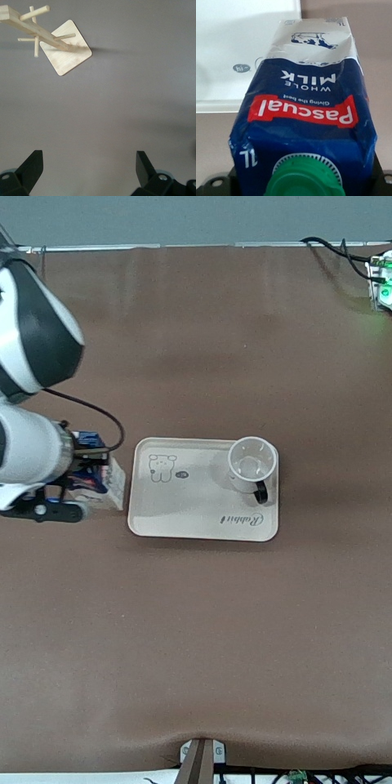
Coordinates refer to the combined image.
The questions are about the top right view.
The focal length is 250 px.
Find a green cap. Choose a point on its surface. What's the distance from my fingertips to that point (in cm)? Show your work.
Where the fingertips would meet: pixel (309, 153), depth: about 16.4 cm
Green cap: pixel (306, 190), depth: about 10.9 cm
Ahead = object depth - fingertip depth = 10.9 - 16.4 = -5.5 cm
Right of the fingertips: about 0.2 cm
Down from the fingertips: about -0.4 cm
Distance = sqrt(ahead^2 + right^2 + down^2) = sqrt((-5.5)^2 + 0.2^2 + (-0.4)^2) = 5.5 cm
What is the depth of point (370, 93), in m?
0.422
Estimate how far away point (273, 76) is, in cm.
15.6
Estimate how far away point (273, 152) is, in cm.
11.4
